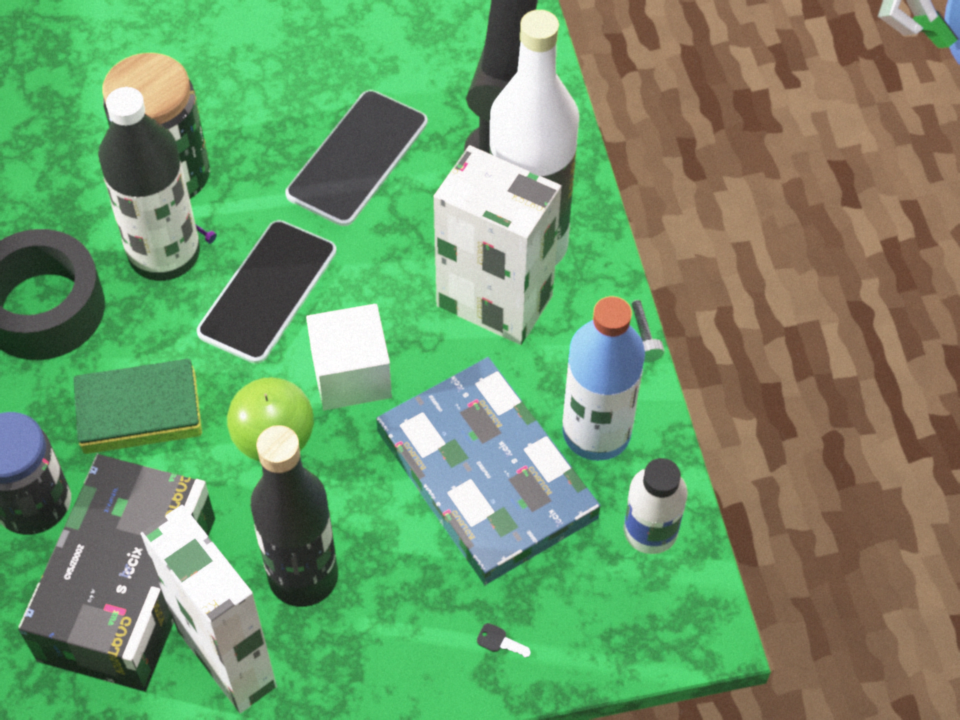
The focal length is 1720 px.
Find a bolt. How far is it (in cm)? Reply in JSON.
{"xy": [645, 332], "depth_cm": 157.0}
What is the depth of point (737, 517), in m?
2.481
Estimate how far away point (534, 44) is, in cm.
138.4
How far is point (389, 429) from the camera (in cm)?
150.3
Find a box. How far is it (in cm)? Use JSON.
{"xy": [487, 470], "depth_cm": 148.3}
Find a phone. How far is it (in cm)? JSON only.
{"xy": [266, 291], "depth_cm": 160.0}
